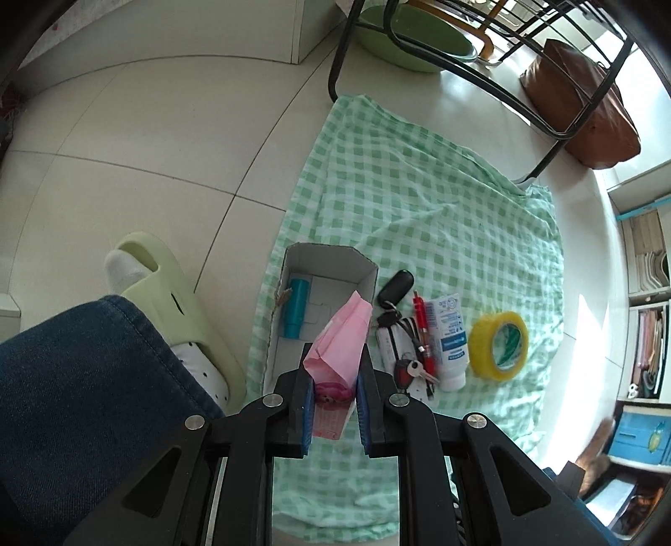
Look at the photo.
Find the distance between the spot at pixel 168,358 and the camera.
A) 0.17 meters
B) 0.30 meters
A
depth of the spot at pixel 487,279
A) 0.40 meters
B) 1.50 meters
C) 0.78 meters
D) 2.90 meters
A
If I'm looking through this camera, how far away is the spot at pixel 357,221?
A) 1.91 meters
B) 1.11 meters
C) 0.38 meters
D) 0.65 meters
C
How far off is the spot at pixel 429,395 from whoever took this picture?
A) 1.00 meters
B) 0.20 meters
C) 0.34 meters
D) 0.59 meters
C
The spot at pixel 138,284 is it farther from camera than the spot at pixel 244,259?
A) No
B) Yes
A
